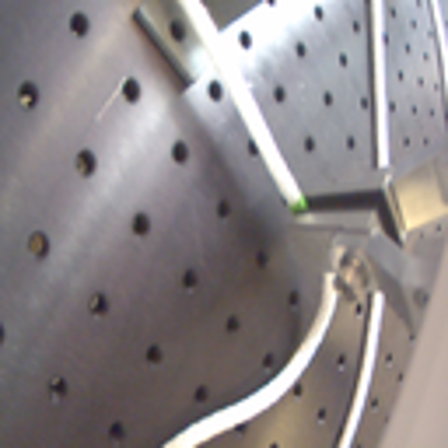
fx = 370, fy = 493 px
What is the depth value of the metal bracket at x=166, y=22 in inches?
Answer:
4.6
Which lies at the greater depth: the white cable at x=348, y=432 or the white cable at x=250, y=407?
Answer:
white cable at x=348, y=432
